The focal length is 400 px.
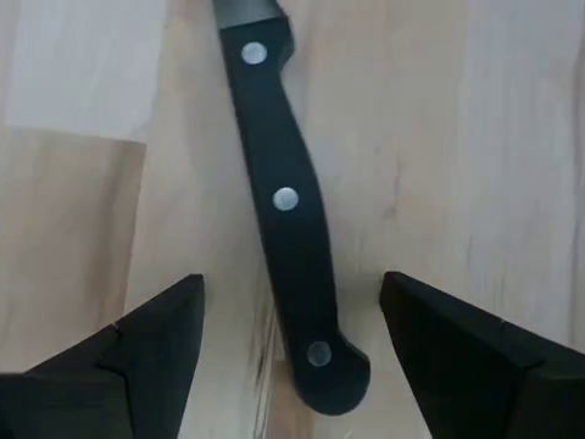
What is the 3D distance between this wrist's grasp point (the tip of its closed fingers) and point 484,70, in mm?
77

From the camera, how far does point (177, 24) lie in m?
0.102

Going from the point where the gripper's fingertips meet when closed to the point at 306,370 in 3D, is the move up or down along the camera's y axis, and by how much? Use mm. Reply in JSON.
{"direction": "down", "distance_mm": 18}

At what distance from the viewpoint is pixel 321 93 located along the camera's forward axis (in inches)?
4.16

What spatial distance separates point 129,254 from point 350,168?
0.205ft

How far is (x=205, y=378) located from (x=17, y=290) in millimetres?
54

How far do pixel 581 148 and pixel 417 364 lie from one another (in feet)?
0.248

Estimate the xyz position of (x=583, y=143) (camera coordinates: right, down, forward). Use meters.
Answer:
(0.079, -0.021, 0.112)

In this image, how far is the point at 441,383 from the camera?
0.081 metres

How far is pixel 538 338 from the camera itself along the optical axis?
71 millimetres

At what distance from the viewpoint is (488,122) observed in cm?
11.0

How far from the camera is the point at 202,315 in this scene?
3.91 inches

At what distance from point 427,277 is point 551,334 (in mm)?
37

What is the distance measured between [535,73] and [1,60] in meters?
0.143

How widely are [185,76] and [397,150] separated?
0.060 meters

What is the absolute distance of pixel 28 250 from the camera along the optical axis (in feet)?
0.321

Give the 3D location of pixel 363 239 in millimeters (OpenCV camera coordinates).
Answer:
(19, 5, 106)

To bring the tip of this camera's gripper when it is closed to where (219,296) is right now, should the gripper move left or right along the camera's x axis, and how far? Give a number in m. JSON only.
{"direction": "left", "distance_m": 0.022}

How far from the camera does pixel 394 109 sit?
10.7cm

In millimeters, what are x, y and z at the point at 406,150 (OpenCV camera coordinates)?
(30, -18, 107)

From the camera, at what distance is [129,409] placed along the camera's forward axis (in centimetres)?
5.8

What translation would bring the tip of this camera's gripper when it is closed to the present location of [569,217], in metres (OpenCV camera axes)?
(0.072, -0.019, 0.002)
